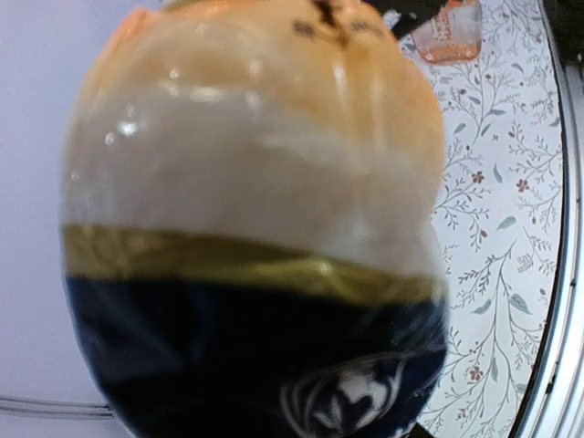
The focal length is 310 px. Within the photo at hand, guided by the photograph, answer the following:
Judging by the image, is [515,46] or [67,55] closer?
[515,46]

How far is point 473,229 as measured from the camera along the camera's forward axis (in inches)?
13.35

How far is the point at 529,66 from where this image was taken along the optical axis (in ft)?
1.174

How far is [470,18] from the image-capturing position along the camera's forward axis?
0.343m

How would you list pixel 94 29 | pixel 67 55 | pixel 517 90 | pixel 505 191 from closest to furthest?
1. pixel 505 191
2. pixel 517 90
3. pixel 67 55
4. pixel 94 29

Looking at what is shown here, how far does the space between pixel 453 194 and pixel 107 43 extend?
67.6 centimetres

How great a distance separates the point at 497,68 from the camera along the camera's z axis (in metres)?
0.388

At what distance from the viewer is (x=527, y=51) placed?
1.200 ft

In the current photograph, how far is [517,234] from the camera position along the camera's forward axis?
30.6 centimetres

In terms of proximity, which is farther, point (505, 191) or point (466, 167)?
point (466, 167)

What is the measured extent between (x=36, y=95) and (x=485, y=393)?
804mm

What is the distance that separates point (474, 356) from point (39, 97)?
0.767 metres

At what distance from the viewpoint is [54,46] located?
40.4 centimetres

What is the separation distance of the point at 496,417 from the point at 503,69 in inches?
19.43

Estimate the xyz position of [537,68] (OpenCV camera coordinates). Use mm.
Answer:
(395, -233, 349)

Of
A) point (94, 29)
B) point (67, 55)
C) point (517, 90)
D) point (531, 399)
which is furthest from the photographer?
point (94, 29)

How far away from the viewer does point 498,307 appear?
11.44 inches

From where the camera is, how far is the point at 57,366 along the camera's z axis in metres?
0.480

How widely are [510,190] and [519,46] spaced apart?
283mm

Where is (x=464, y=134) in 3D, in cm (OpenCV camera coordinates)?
(25.0, -11.5, 38.6)

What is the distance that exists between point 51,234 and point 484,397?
72.0 centimetres

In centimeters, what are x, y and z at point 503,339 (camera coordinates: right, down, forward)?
(24.1, 14.0, 27.4)
